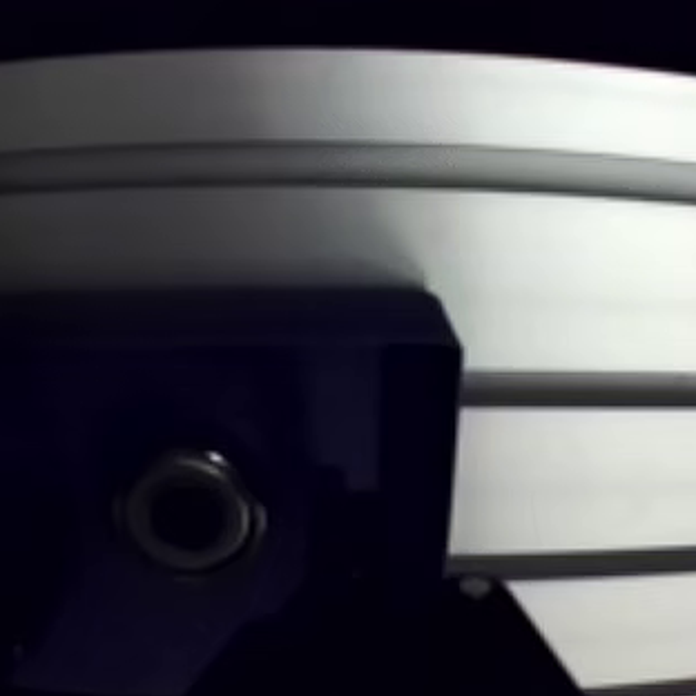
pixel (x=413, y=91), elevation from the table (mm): 0
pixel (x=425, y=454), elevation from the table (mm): 22
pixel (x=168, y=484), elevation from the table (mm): 20
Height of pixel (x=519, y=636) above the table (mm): 86
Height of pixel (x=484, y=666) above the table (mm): 92
